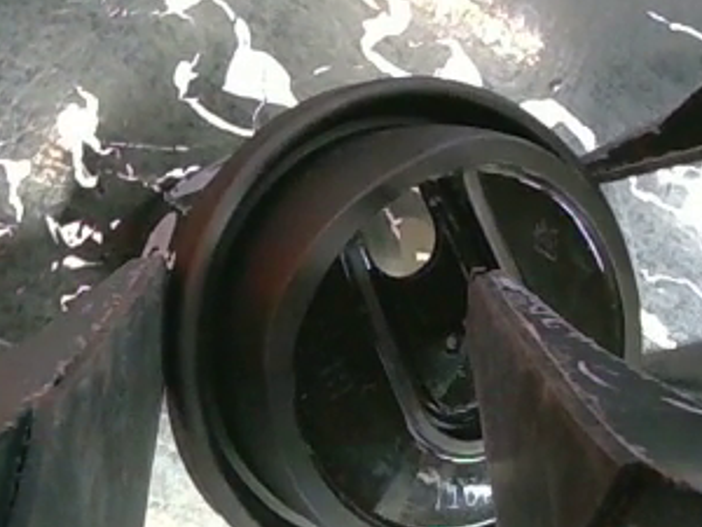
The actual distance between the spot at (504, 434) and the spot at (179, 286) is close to 0.05 metres.
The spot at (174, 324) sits 0.14 metres from the camera.
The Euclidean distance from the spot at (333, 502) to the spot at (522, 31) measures 0.18 metres.
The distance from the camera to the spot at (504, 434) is 0.12 metres.
